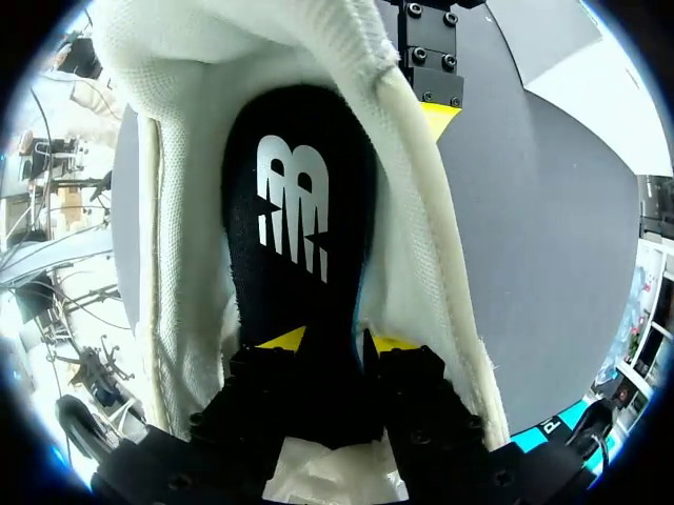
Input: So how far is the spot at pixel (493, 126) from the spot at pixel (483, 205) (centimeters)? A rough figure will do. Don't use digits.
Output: five centimetres
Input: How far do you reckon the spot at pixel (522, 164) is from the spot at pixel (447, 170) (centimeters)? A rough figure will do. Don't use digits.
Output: six centimetres
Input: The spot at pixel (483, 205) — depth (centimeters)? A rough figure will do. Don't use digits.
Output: eleven centimetres
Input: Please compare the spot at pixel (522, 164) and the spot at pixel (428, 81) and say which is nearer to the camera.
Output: the spot at pixel (428, 81)
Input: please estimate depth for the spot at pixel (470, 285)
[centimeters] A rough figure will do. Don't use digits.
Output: twelve centimetres
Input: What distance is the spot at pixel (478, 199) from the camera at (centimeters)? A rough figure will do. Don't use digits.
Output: eleven centimetres
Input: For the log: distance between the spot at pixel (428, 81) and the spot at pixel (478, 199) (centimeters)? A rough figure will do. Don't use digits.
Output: eight centimetres
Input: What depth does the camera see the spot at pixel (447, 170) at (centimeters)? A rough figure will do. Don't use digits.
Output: eleven centimetres
